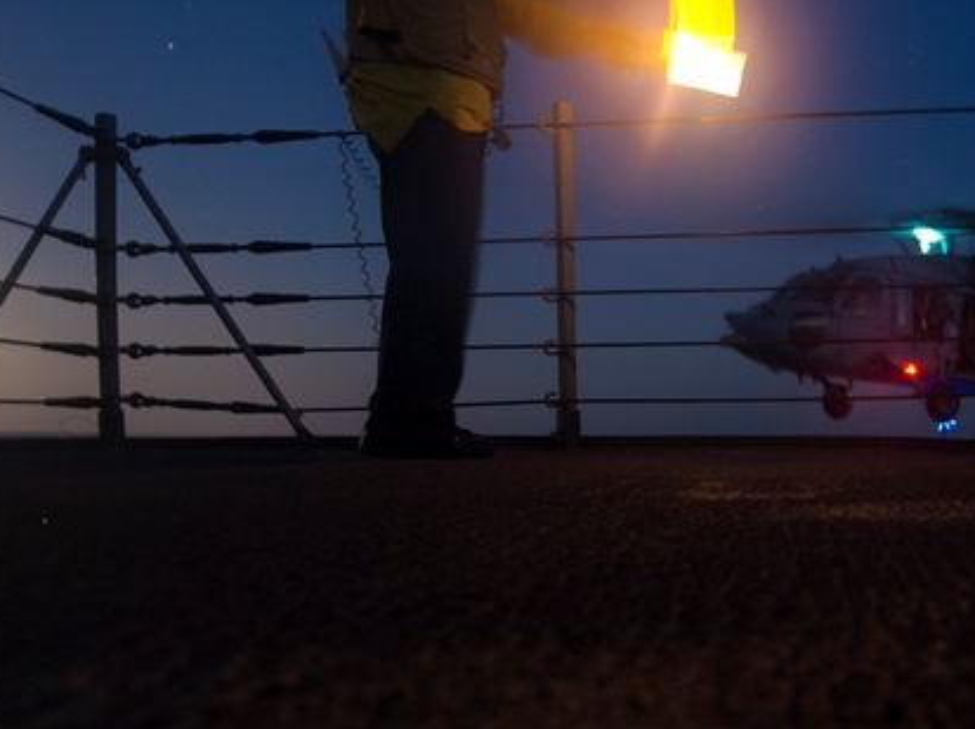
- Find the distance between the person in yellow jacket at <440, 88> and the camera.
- 3.49 m
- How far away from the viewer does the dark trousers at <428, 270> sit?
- 3.52 m
